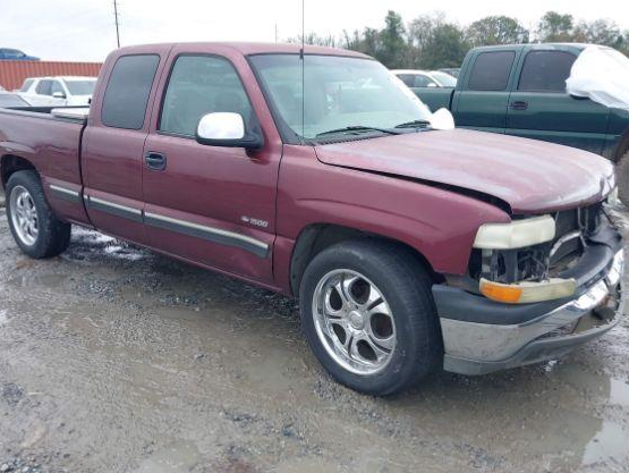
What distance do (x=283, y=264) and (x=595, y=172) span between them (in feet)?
5.90

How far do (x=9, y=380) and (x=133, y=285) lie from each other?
1.61 meters

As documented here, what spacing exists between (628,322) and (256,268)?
256 centimetres

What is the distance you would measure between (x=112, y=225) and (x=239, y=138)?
176cm

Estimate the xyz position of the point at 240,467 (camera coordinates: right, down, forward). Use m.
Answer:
(-0.33, 1.03, 2.69)

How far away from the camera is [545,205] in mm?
2724

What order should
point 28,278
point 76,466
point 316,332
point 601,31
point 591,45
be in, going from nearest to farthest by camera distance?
1. point 76,466
2. point 316,332
3. point 28,278
4. point 591,45
5. point 601,31

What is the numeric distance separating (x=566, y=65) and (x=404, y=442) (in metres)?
5.94

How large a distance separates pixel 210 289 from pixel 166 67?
174 cm

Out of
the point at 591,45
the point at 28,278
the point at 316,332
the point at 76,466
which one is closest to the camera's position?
the point at 76,466

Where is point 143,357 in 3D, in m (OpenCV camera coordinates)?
(-1.06, 0.75, 3.70)

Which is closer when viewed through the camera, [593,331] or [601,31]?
[593,331]

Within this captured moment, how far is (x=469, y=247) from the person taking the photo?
2672 millimetres

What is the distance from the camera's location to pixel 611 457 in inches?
108

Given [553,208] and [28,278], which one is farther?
[28,278]

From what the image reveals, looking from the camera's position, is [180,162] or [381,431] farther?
[180,162]

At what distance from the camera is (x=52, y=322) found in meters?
4.22

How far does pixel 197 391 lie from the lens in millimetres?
3303

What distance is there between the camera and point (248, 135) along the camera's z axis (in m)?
3.41

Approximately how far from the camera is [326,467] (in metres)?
2.69

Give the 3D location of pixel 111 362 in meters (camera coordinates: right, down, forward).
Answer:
(-1.23, 0.76, 3.64)

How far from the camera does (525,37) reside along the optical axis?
38.5m

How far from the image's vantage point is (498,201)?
269cm
